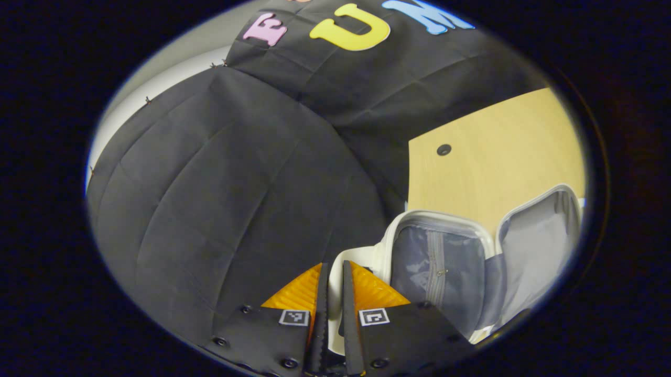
In camera coordinates, the spot at pixel (x=333, y=214) has a depth of 100.7 cm.
In camera coordinates, the spot at pixel (x=316, y=188) has a depth of 98.6 cm.
In camera coordinates, the spot at pixel (x=230, y=266) has a depth of 56.5 cm.
In camera coordinates, the spot at pixel (x=291, y=243) has a depth of 79.5 cm.
In camera coordinates, the spot at pixel (x=224, y=222) has a depth of 61.7 cm.
